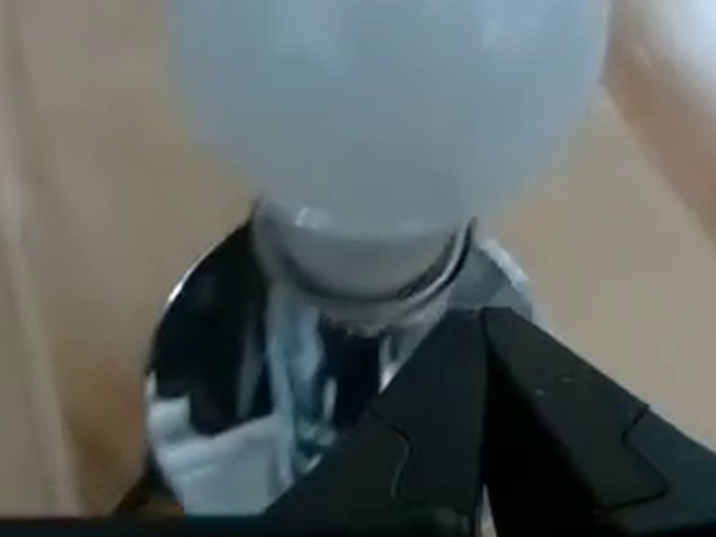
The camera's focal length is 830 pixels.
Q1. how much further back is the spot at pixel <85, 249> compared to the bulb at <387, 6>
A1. Behind the bulb at <387, 6>, at a greater camera distance, sits the spot at pixel <85, 249>, by 134 millimeters.

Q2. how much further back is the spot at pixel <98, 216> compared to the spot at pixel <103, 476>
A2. Behind the spot at pixel <103, 476>, at a greater camera distance, sits the spot at pixel <98, 216>, by 37 millimeters.

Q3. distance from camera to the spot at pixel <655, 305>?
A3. The scene depth at the spot at pixel <655, 305> is 228 millimeters.

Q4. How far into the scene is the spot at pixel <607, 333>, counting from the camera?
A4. From the look of it, the spot at pixel <607, 333> is 224 millimeters from the camera.

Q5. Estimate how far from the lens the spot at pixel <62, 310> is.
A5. The picture puts the spot at pixel <62, 310> at a depth of 227 millimeters.

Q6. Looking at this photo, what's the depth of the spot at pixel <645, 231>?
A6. The picture puts the spot at pixel <645, 231> at a depth of 240 millimeters.

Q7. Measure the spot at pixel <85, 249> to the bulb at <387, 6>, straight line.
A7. The straight-line distance between the spot at pixel <85, 249> and the bulb at <387, 6> is 157 millimeters.

